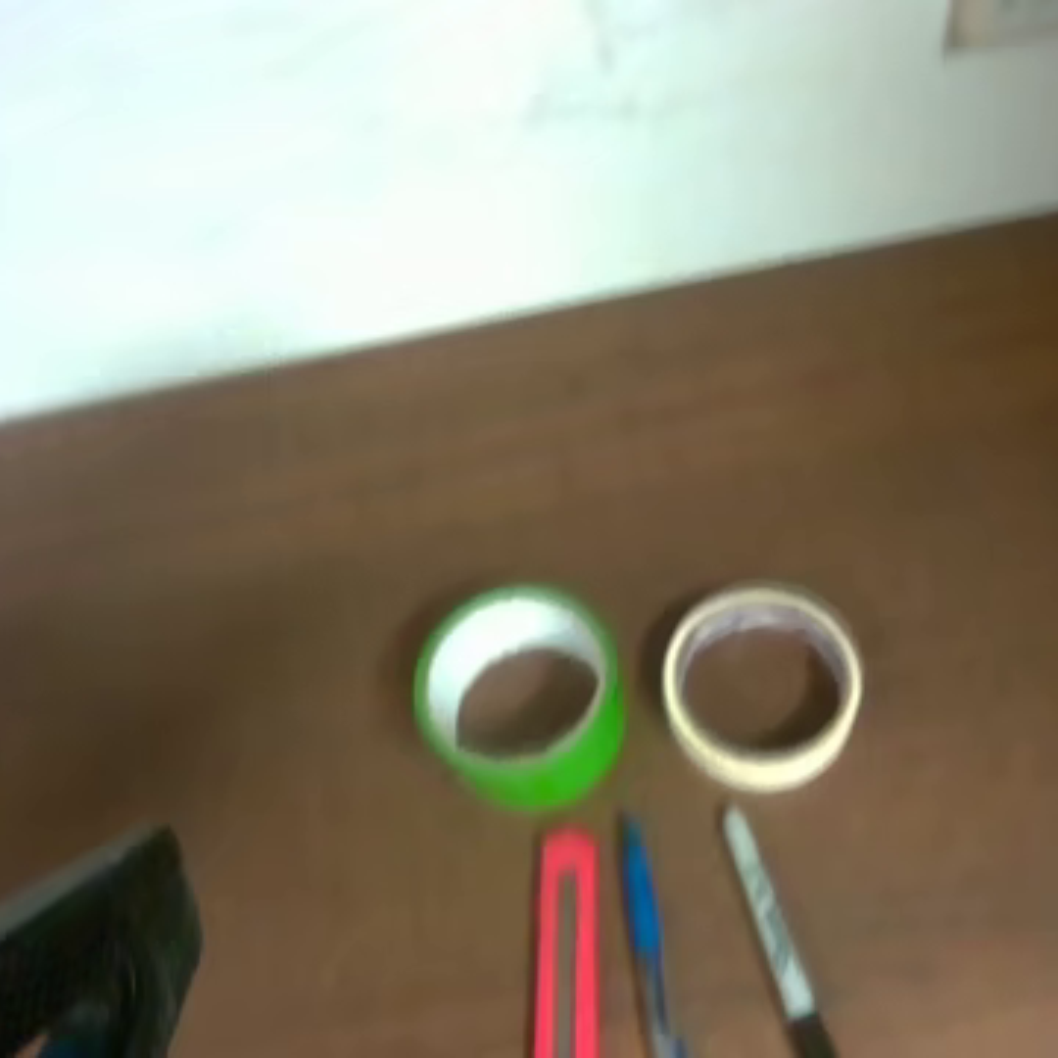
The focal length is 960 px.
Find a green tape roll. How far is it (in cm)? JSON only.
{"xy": [524, 618], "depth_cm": 45.3}
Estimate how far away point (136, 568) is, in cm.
52.1
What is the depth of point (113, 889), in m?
0.080
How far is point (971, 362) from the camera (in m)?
0.563
